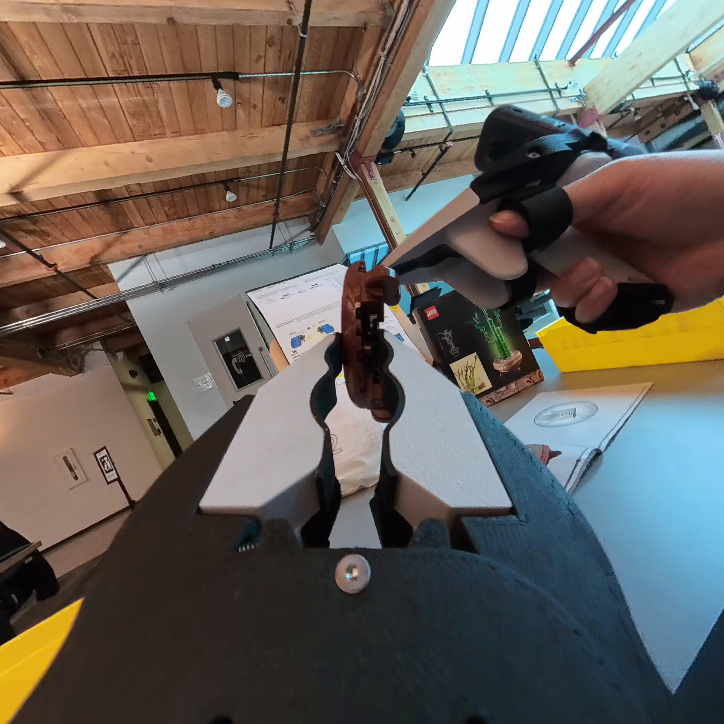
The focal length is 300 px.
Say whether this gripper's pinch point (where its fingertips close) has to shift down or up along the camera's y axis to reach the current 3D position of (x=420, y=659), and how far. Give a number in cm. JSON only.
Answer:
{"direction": "down", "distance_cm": 5.5}

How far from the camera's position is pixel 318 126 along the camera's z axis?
335.9cm

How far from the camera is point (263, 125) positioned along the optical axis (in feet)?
10.23

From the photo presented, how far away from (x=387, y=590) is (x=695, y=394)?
0.54 metres

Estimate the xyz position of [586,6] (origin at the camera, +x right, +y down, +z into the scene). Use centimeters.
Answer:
(323.4, -512.2, 438.3)

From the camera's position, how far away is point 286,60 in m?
2.61

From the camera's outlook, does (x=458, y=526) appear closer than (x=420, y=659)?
No

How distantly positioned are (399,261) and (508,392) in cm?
57.9

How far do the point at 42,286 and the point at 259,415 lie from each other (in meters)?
5.79

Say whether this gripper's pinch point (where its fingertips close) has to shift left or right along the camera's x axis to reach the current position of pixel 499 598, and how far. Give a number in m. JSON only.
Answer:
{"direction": "right", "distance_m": 0.022}

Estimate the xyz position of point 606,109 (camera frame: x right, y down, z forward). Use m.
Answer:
(3.937, -4.059, 4.891)

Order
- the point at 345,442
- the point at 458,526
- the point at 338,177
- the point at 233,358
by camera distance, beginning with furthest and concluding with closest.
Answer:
1. the point at 233,358
2. the point at 338,177
3. the point at 345,442
4. the point at 458,526

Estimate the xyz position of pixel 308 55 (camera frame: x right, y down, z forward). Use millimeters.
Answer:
(-466, -2663, 2637)

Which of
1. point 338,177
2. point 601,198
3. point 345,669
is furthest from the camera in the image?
point 338,177

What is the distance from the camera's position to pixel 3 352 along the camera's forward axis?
161.71 inches

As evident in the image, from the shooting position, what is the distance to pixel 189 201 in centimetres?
371.0

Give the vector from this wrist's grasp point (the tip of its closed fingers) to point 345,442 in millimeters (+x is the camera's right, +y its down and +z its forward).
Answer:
(-30, 162, 405)

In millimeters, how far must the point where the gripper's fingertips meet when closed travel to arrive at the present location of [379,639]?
122

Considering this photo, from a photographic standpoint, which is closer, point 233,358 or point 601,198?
point 601,198

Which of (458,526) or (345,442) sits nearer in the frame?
(458,526)

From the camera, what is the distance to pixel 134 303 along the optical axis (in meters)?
4.19

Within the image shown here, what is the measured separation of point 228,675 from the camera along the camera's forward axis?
40 millimetres

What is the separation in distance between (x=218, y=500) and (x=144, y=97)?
356.9cm

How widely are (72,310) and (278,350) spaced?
460.5 centimetres

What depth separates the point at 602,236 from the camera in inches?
6.89

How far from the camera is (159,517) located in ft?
0.20

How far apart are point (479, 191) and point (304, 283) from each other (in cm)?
68.4
